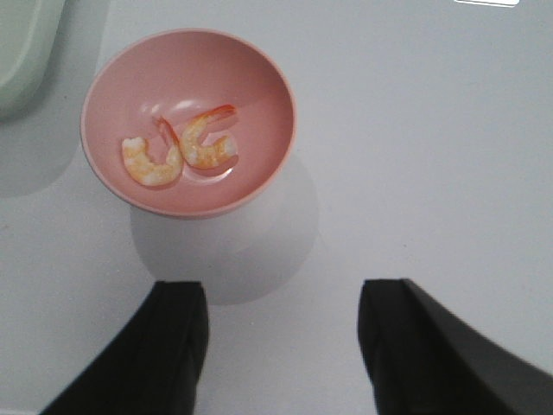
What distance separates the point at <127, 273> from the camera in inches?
Roughly 11.6 inches from the viewpoint.
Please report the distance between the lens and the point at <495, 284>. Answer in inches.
I'd estimate 12.1 inches.
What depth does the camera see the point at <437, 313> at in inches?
Looks like 3.6 inches.
